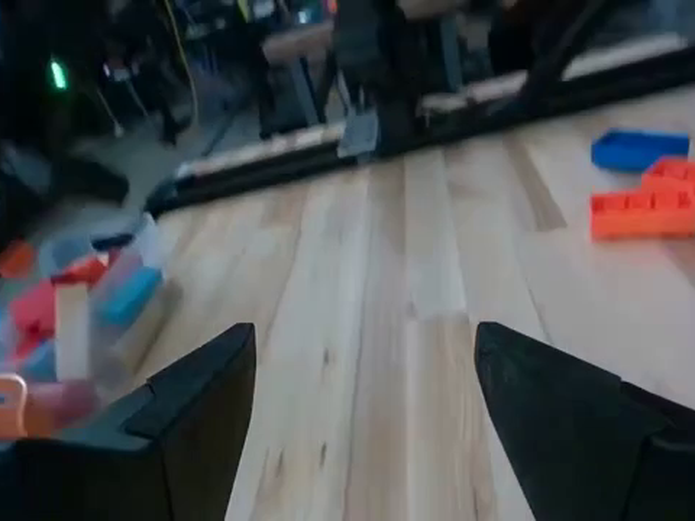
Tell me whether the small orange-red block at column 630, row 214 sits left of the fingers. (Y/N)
N
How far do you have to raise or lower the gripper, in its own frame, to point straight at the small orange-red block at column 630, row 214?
It's 2.3 centimetres down in the gripper's frame.
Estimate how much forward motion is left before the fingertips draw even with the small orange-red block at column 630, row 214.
Estimated 22.4 centimetres.
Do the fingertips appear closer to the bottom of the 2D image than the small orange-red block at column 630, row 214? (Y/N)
Y.
